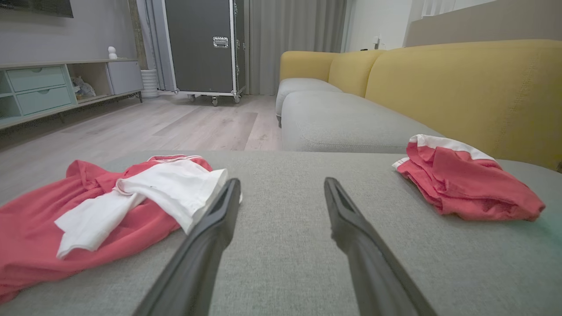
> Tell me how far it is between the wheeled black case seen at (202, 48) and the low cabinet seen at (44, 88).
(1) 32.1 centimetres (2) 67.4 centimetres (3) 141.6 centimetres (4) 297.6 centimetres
3
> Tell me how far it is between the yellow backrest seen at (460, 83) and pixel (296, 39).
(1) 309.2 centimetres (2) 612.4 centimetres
1
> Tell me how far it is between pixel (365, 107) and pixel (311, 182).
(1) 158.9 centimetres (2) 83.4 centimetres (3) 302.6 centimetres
2
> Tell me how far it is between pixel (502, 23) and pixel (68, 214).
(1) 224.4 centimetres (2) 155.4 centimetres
2
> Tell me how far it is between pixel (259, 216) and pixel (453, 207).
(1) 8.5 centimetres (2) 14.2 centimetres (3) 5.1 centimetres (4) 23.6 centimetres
4
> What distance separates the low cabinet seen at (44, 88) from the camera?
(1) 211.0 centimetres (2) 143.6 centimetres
2
